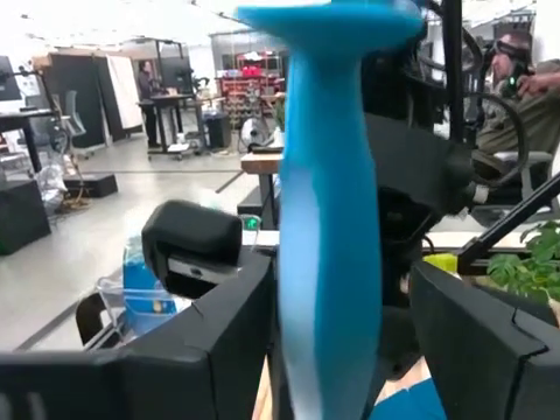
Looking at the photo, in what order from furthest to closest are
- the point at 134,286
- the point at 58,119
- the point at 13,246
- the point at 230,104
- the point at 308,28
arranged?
the point at 230,104 → the point at 58,119 → the point at 13,246 → the point at 134,286 → the point at 308,28

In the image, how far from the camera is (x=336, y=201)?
7.7 cm

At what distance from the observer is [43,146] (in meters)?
3.94

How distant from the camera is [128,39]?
201.79 inches

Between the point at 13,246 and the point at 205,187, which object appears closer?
the point at 13,246

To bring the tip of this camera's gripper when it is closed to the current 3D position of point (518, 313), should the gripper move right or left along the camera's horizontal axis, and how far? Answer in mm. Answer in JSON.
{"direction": "right", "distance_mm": 26}

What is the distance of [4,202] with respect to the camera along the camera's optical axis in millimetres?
3021

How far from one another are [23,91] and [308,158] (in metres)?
4.60

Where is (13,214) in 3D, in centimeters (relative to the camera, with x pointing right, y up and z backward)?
(-204.7, -3.3, -309.4)

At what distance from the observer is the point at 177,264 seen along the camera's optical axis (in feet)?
0.60

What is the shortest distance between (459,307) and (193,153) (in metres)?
5.60

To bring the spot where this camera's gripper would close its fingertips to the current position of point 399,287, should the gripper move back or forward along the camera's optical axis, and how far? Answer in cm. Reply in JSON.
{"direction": "forward", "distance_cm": 7.0}

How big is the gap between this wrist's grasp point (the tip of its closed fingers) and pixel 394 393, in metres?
0.37

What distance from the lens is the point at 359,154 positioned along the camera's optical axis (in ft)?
0.25

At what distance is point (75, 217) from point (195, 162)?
5.793ft

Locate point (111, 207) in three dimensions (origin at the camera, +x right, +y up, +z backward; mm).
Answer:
(-1767, 29, -4156)

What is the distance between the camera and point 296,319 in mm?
88

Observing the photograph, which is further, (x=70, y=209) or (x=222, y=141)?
(x=222, y=141)

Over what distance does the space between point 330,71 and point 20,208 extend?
3.70 metres

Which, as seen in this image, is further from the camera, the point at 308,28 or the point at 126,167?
the point at 126,167

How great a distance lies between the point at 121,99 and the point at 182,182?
152.9cm

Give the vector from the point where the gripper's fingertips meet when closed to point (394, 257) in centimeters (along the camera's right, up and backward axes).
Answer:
(3.5, -0.2, -6.8)

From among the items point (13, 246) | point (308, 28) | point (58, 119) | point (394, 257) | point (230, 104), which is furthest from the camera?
point (230, 104)

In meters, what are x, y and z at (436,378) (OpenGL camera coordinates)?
(0.037, -0.040, -0.085)

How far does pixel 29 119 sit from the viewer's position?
3.74 metres

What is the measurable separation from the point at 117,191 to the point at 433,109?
15.734 ft

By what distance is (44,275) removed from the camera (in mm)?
2779
